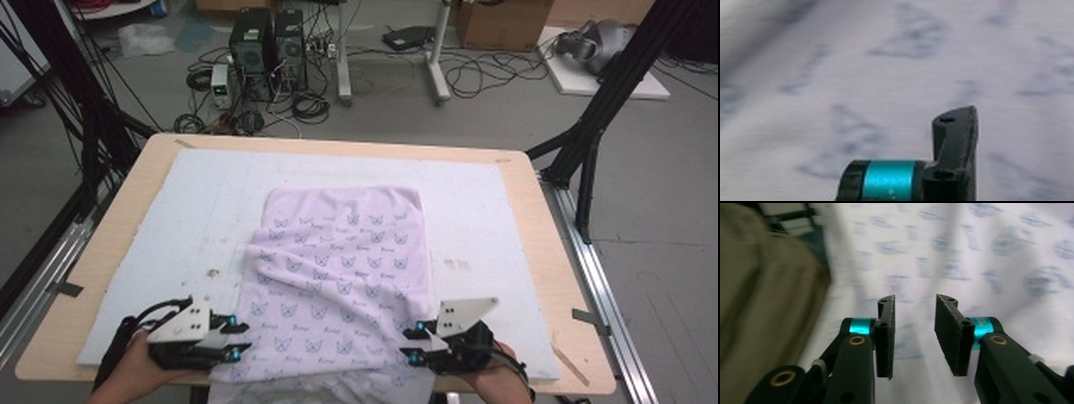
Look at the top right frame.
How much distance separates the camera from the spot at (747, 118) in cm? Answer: About 17.1 centimetres
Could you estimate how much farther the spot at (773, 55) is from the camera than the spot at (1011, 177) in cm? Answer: About 5.8 centimetres
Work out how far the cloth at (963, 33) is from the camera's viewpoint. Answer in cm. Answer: About 18.1 centimetres
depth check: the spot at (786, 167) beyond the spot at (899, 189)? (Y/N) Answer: Y
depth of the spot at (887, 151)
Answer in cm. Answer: About 14.9 centimetres
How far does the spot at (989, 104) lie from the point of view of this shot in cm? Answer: About 15.9 centimetres
